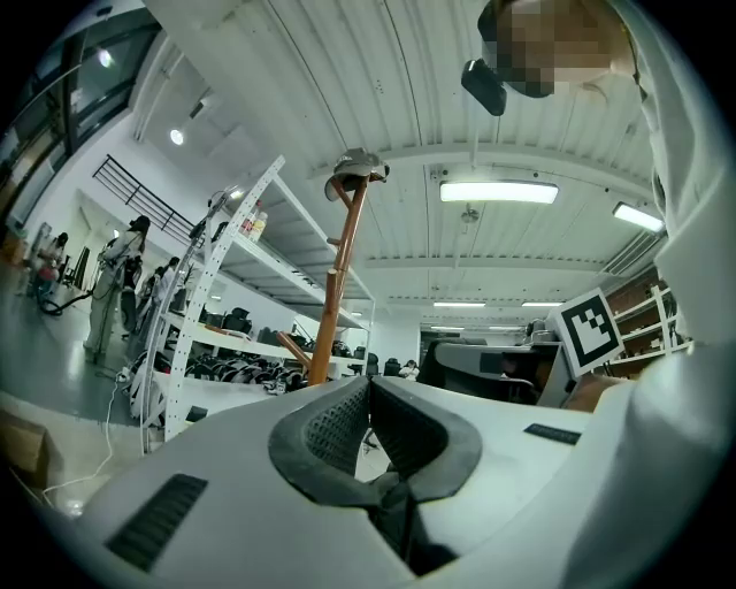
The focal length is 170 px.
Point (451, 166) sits one hundred forty-two centimetres from the camera.
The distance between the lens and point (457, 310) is five hundred two centimetres.
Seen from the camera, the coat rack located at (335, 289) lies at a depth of twenty-nine centimetres.
